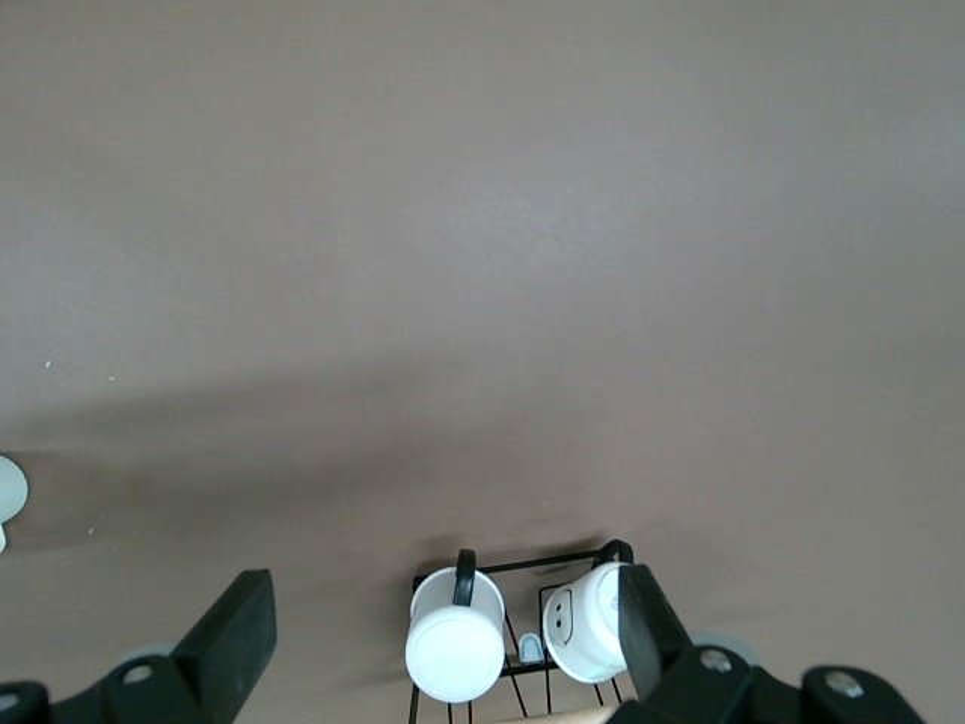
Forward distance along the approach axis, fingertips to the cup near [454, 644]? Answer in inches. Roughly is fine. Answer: 13 inches
